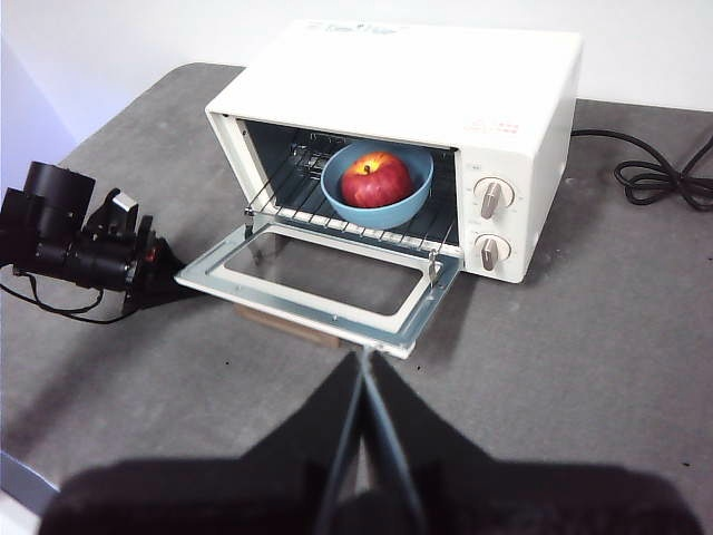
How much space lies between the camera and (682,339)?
0.51m

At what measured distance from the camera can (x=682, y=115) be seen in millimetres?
727

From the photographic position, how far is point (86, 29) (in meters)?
1.16

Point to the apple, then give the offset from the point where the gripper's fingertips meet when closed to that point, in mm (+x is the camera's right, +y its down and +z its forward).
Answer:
(377, 180), offset (12, -117, 396)

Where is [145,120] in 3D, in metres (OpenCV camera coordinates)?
(-0.422, -0.278, 0.967)

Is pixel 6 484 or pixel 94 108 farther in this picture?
pixel 94 108

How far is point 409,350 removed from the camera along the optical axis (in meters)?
0.47

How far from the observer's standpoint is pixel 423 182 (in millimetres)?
541

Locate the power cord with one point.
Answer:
(657, 173)

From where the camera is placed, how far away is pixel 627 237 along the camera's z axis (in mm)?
602

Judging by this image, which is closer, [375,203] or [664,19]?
[375,203]

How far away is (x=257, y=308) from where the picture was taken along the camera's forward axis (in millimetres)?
537

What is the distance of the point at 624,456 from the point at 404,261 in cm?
28.9

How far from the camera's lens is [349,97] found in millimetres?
516

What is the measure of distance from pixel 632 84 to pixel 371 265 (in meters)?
0.48

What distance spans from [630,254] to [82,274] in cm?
60.7

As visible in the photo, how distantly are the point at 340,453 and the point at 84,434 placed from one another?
570 millimetres

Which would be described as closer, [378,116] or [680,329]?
[378,116]

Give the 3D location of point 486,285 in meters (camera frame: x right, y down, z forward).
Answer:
(0.142, 0.024, 0.590)
